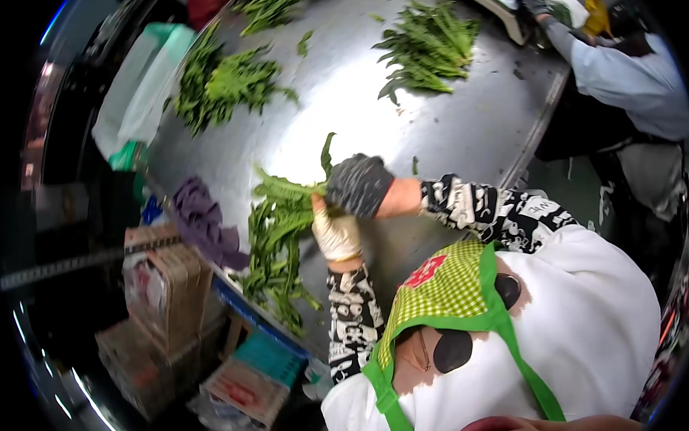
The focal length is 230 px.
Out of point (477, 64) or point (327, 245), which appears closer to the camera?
point (327, 245)

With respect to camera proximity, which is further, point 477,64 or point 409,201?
point 477,64

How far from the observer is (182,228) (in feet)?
1.741

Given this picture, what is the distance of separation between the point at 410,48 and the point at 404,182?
1.119ft

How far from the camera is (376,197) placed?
0.317m

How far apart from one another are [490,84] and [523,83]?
11.1cm

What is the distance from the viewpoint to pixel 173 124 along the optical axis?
54.9 cm

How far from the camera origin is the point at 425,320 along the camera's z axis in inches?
8.73

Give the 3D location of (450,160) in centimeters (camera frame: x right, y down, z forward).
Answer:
(22.7, -12.1, 45.9)

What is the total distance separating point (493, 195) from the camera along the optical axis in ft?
0.964

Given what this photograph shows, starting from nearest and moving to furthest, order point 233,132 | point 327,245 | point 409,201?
1. point 409,201
2. point 327,245
3. point 233,132

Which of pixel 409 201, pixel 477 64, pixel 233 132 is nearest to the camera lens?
pixel 409 201

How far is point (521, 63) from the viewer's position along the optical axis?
385 mm

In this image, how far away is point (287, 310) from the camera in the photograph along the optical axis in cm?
54.9

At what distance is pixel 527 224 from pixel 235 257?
2.095 ft

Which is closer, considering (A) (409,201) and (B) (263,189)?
(A) (409,201)

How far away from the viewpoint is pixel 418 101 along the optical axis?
464 millimetres

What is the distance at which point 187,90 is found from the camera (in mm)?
463

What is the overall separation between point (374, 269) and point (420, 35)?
0.576m

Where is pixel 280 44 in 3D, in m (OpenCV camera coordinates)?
(-0.177, -0.465, 0.496)

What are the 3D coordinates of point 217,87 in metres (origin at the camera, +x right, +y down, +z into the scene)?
(-0.334, -0.335, 0.479)

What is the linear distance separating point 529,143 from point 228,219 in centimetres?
78.5

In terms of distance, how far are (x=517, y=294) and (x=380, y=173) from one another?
9.28 inches
